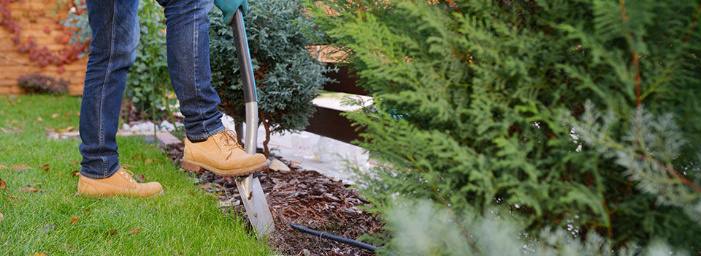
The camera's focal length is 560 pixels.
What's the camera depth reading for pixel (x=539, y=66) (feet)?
about 3.9 ft
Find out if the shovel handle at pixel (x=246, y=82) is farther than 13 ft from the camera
nope
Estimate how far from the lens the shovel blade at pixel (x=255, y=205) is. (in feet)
about 6.5 ft
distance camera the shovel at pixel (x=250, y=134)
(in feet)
about 6.5 ft
